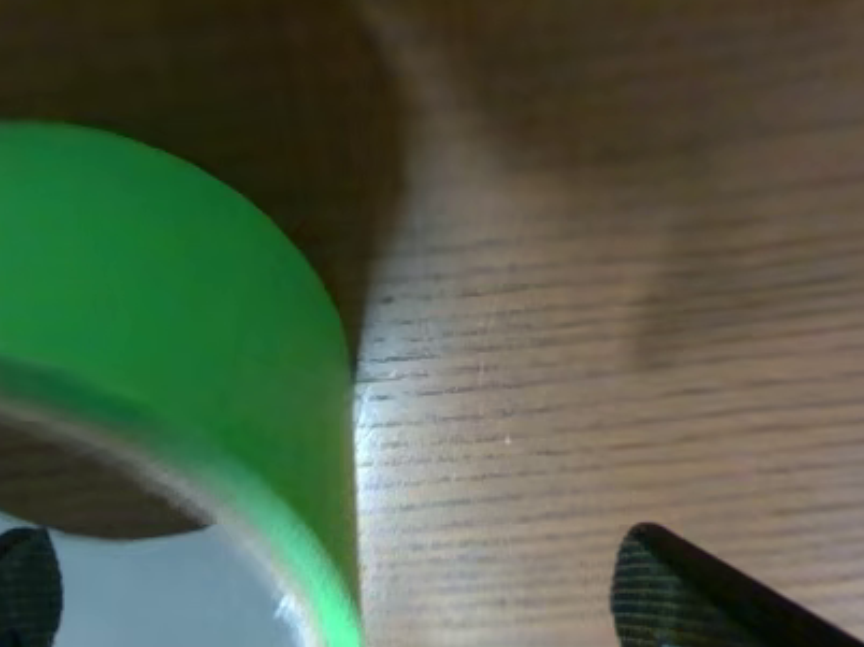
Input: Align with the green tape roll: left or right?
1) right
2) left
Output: 2
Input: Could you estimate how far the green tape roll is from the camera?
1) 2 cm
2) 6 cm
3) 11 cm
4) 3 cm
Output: 2
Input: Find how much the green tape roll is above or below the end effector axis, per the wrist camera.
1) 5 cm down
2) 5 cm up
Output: 2
